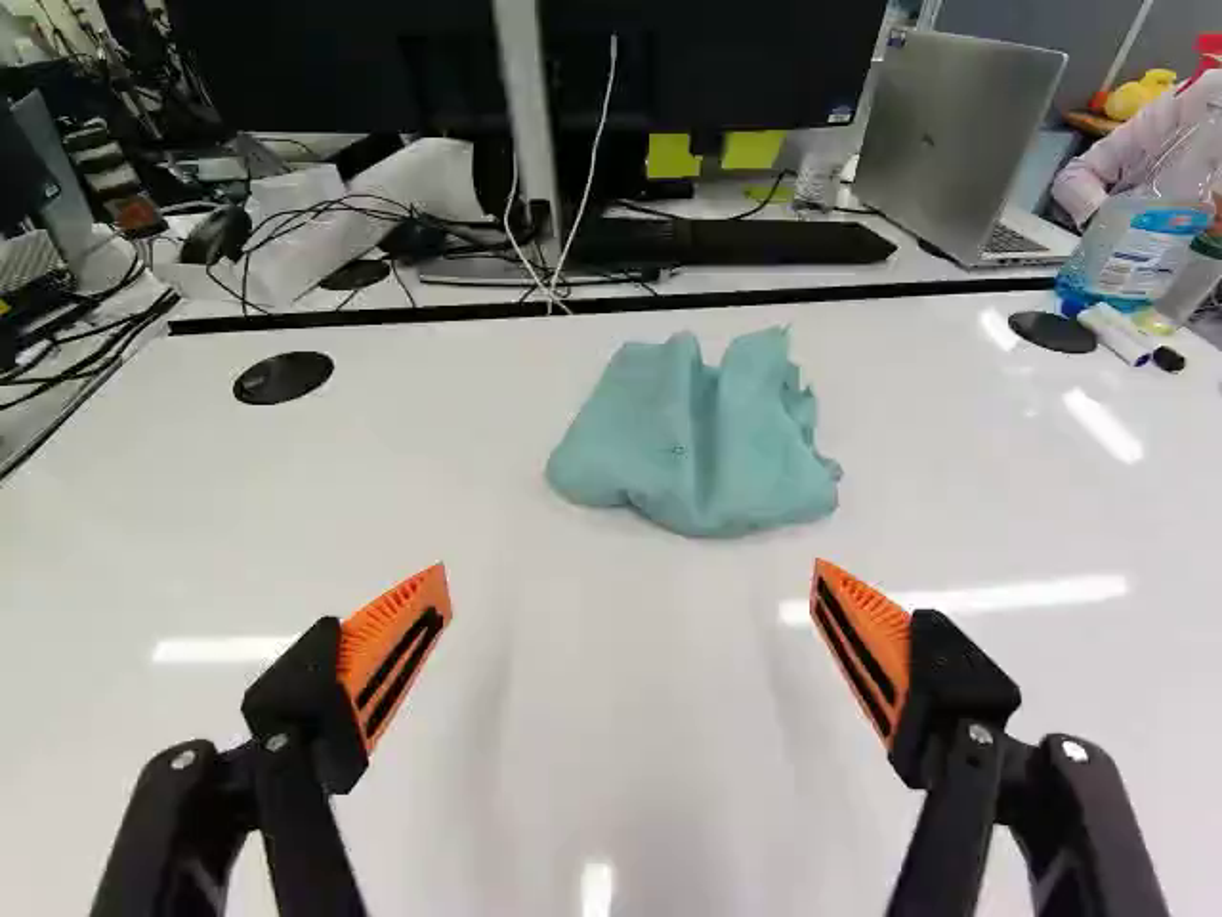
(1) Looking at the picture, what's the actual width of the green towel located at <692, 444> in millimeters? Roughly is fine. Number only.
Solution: 211
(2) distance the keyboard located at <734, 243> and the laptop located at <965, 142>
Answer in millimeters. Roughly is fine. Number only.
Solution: 307
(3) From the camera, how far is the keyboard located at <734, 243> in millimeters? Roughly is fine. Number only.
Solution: 606
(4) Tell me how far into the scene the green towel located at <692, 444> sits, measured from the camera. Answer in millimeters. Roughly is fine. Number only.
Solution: 341
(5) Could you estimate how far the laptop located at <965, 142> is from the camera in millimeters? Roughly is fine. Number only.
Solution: 562
